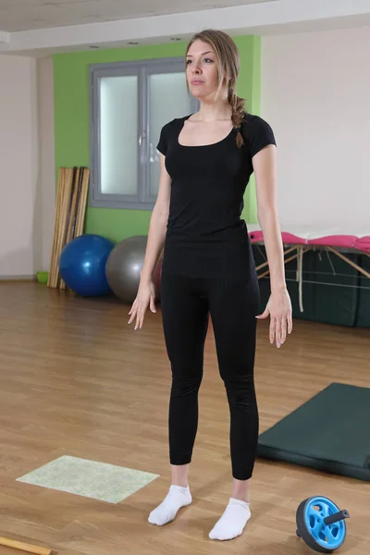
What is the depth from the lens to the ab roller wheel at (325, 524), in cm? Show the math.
Opposite edges: (321, 496), (321, 553)
True size across the view: about 16.5 cm
Size in the image = 553 - 496 = 57 px
Focal length: about 740 px
Distance = focal length * true size / size in the image = 740 * 16.5 / 57 = 214.2 cm
